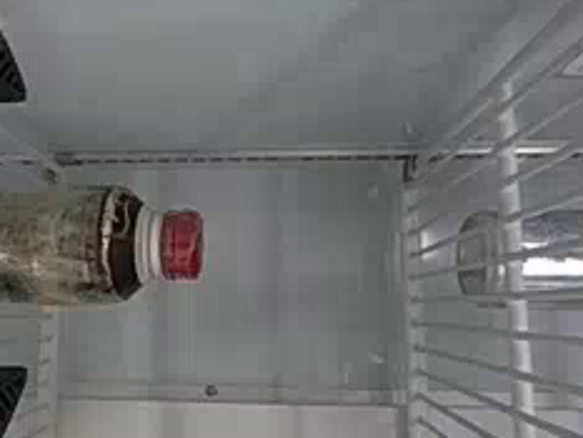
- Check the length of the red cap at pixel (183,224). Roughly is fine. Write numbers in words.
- four centimetres
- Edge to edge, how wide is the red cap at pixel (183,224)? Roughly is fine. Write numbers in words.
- two centimetres
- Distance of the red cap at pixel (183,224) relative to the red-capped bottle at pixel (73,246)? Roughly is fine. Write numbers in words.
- six centimetres
